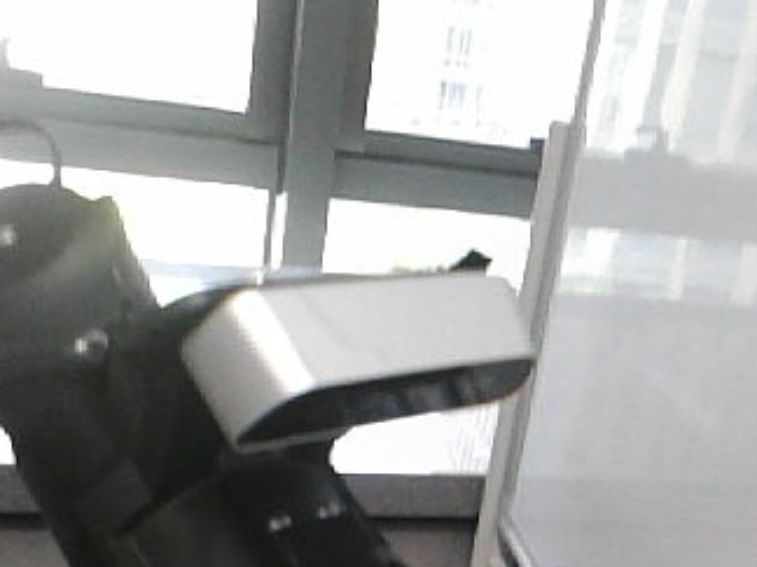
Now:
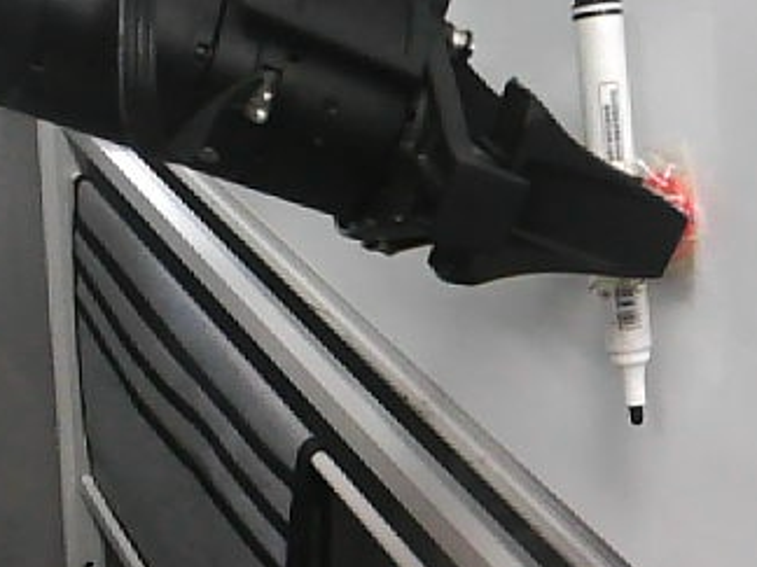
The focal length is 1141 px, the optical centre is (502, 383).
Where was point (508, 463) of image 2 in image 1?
out of view
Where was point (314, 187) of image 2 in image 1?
moved
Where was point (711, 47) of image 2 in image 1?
out of view
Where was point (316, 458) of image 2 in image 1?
out of view
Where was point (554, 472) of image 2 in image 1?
out of view
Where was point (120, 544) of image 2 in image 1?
out of view
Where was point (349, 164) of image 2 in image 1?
moved
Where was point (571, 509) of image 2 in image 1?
out of view
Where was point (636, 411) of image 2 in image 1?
out of view
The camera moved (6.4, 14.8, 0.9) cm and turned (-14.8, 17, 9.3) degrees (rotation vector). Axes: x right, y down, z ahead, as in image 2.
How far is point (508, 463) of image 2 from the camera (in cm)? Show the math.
In image 1: out of view, so can't triangulate
Estimated depth ≈ 47.0 cm
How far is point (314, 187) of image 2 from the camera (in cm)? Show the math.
In image 1: it moved, so can't triangulate
Estimated depth ≈ 31.5 cm
